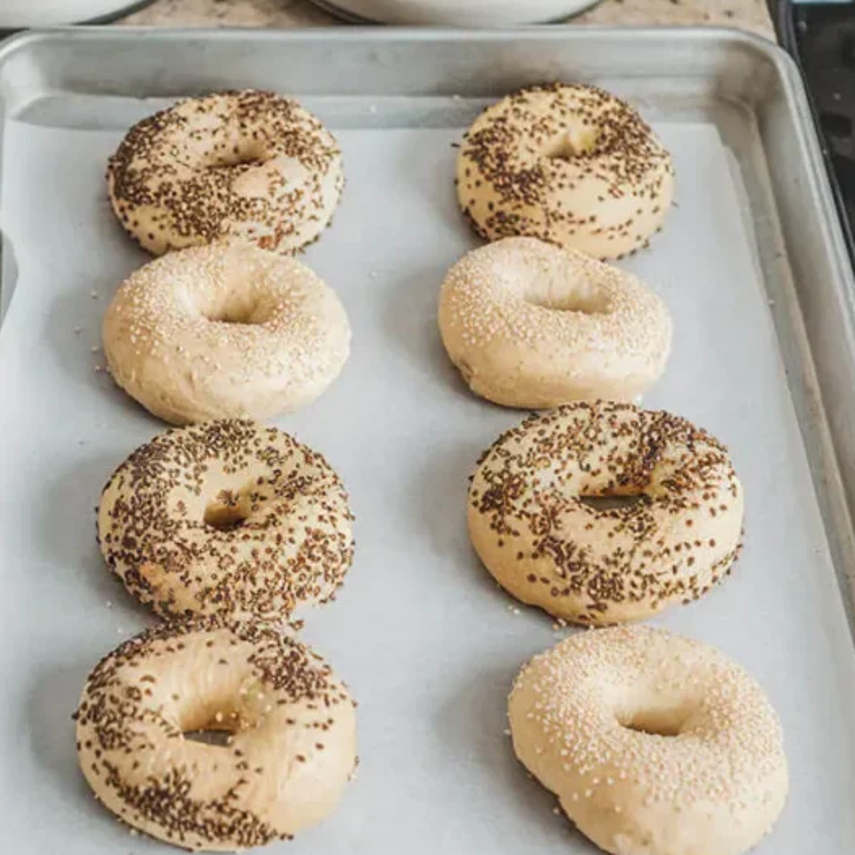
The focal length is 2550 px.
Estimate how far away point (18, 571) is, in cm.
86.4
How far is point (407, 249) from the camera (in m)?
0.977
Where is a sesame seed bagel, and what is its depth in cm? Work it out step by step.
Position in the image: (652, 746)
Edges: (522, 670), (776, 816)
Size in pixels = sqrt((776 - 522)^2 + (816 - 670)^2) = 293 px
Real size ≈ 9.1 cm
Depth = focal length * real size / size in pixels = 2550 * 9.1 / 293 = 79.2 cm
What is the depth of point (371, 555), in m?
0.872
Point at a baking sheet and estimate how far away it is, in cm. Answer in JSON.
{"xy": [390, 602], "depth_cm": 86.0}
